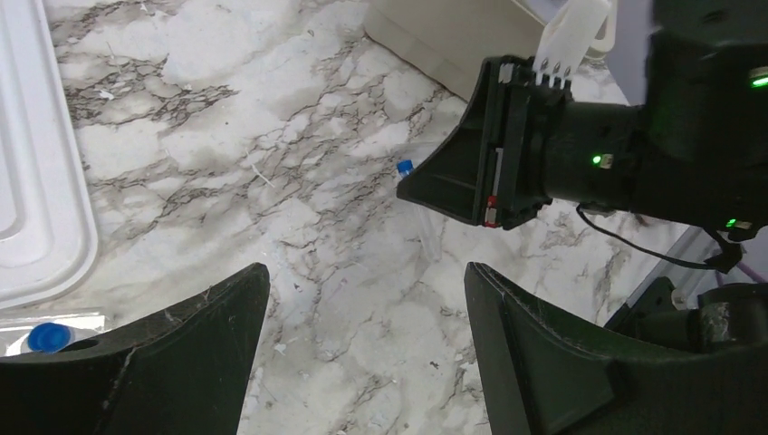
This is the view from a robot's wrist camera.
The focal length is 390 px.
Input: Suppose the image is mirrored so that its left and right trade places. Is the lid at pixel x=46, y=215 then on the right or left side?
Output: right
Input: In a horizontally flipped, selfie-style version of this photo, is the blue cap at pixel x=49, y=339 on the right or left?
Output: right
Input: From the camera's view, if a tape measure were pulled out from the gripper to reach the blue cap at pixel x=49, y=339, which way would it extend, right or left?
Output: left
